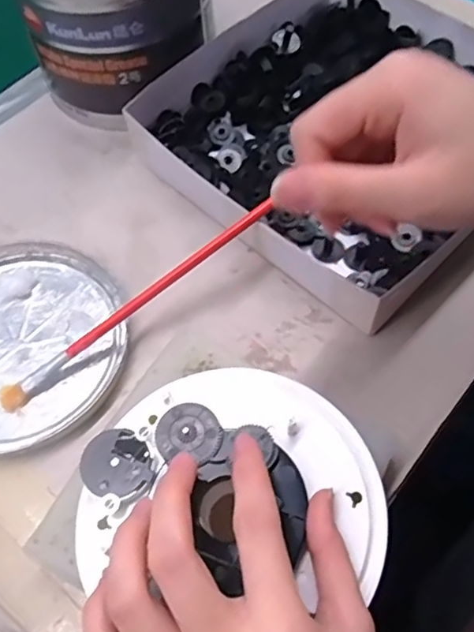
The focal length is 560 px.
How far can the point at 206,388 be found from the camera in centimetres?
25.5

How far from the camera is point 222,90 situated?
390 millimetres

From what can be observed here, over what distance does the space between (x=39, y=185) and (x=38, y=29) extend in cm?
9.2

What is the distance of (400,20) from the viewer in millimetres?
400

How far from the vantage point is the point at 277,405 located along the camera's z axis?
248 mm

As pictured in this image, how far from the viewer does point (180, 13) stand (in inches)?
14.71

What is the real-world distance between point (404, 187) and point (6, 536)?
239 millimetres

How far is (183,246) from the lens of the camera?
0.345m

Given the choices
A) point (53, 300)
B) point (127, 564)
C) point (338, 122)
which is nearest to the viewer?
point (127, 564)

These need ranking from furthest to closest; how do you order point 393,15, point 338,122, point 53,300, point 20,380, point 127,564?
point 393,15 → point 53,300 → point 20,380 → point 338,122 → point 127,564

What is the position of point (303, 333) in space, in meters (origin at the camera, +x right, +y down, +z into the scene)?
(0.038, 0.010, 0.313)

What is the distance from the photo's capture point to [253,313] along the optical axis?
0.321 metres

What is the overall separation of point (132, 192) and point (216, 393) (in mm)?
174

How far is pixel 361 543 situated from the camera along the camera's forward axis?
216 mm

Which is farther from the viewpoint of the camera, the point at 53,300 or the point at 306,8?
the point at 306,8

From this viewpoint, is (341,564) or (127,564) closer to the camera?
(127,564)

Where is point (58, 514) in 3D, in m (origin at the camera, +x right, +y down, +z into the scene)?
(-0.079, 0.089, 0.247)

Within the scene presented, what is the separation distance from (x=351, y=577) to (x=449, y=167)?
0.492 feet

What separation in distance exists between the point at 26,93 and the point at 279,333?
269 mm

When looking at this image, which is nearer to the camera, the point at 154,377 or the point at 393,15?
the point at 154,377

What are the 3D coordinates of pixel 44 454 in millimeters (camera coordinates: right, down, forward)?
(-99, 72, 288)

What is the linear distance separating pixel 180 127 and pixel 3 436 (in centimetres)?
22.0

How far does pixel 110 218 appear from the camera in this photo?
0.364 metres
